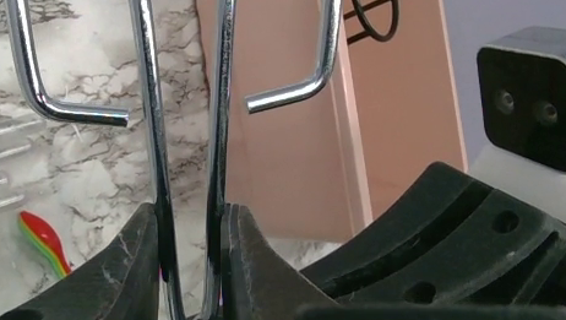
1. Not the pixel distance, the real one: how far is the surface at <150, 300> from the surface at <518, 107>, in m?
The straight-line distance between the surface at <150, 300> and the surface at <518, 107> is 0.152 metres.
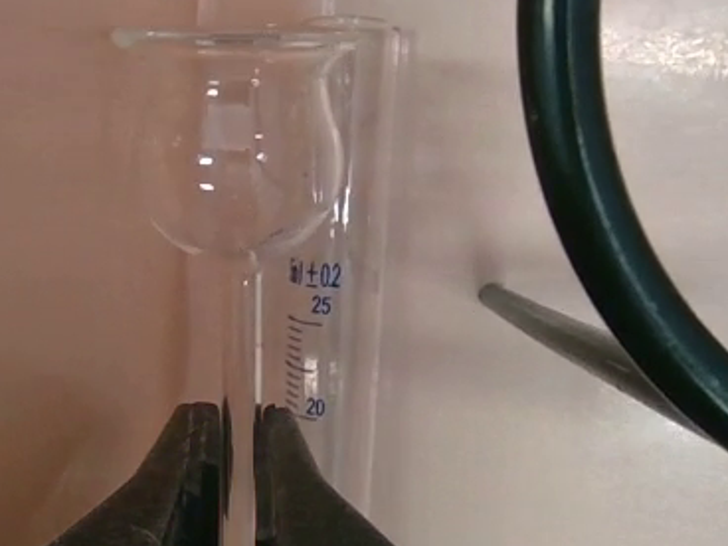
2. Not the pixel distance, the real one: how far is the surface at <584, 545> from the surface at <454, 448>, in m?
The straight-line distance between the surface at <584, 545> and the surface at <454, 448> is 0.038 metres.
